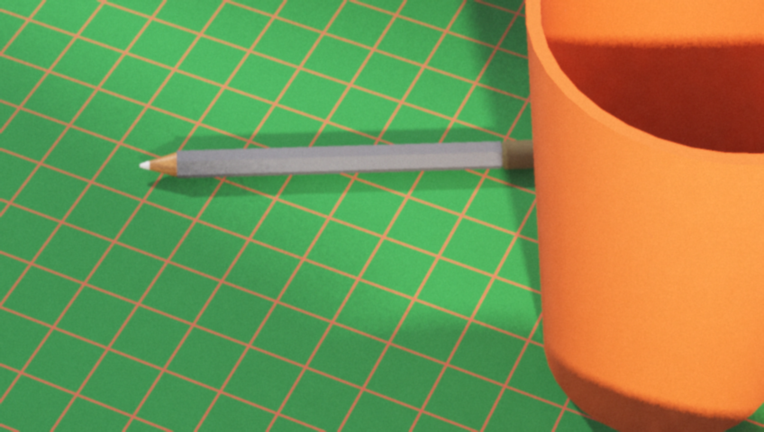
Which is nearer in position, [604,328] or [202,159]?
[604,328]

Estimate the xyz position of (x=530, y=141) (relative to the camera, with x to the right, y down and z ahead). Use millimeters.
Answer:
(39, -20, 553)

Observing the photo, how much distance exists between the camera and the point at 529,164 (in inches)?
21.73

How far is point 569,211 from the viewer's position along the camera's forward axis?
44.8cm

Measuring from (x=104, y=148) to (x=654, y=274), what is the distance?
6.96 inches

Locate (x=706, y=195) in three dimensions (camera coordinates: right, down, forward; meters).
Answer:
(0.065, -0.004, 0.417)

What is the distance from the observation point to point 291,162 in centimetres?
54.8

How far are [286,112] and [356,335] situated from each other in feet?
0.258

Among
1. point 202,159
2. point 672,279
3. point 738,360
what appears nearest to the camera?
point 672,279

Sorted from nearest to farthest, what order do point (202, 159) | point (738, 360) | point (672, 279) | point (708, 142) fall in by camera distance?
point (672, 279) < point (738, 360) < point (708, 142) < point (202, 159)

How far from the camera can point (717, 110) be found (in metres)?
0.499

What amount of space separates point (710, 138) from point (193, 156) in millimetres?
135

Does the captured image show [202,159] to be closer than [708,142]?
No

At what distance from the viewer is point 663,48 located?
0.488m

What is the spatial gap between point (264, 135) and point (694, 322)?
0.153 m

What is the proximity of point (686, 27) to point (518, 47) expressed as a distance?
0.353ft

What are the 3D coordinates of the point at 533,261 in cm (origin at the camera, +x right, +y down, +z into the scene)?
(3.9, 1.2, 53.5)

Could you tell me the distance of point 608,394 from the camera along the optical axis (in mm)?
491

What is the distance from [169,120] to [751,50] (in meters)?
0.164

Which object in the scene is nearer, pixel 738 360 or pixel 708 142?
pixel 738 360

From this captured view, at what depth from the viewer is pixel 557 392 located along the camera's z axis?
0.508m

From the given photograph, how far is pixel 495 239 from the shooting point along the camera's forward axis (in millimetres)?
540

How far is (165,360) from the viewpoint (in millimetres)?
512
